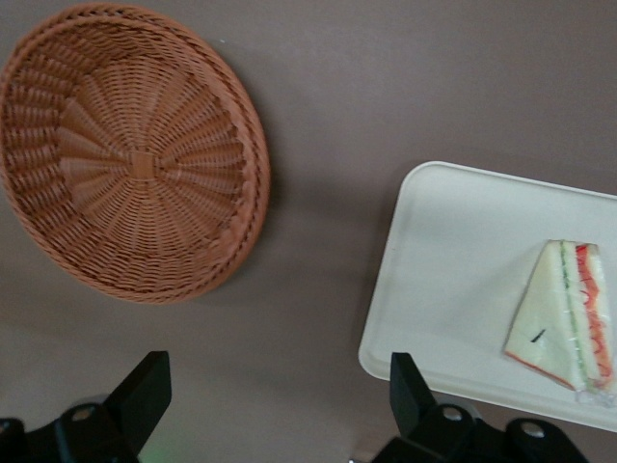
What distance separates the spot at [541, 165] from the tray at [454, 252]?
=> Looks like 4.7 inches.
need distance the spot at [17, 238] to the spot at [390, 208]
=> Looks like 18.3 inches.
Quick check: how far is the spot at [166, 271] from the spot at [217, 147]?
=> Around 6.1 inches.
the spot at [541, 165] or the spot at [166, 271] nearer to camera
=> Looks like the spot at [541, 165].
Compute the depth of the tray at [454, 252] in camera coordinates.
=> Somewhere near 16.0 inches.
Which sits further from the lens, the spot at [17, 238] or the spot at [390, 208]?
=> Probably the spot at [17, 238].
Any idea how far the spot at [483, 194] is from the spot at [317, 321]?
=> Roughly 9.2 inches in a straight line.
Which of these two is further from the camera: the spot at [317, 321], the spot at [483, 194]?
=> It's the spot at [317, 321].
